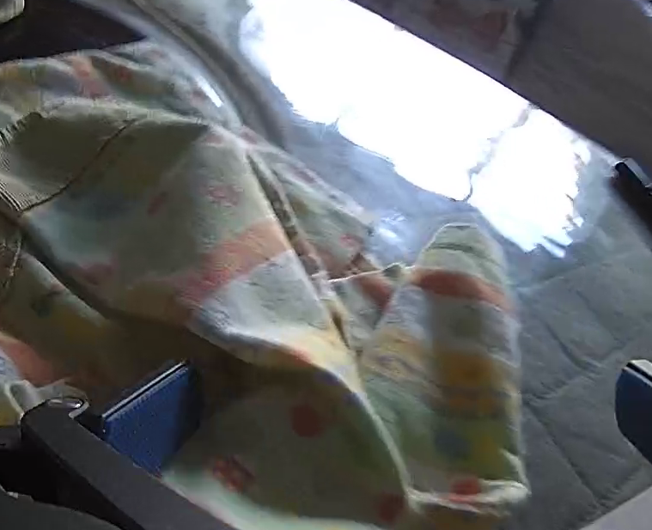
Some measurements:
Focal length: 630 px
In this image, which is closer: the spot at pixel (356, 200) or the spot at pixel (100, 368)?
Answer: The spot at pixel (100, 368)
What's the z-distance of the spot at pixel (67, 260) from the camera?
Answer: Roughly 0.191 meters
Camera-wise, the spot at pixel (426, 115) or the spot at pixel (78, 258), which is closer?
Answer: The spot at pixel (78, 258)
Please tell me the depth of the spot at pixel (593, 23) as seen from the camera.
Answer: Roughly 1.560 meters
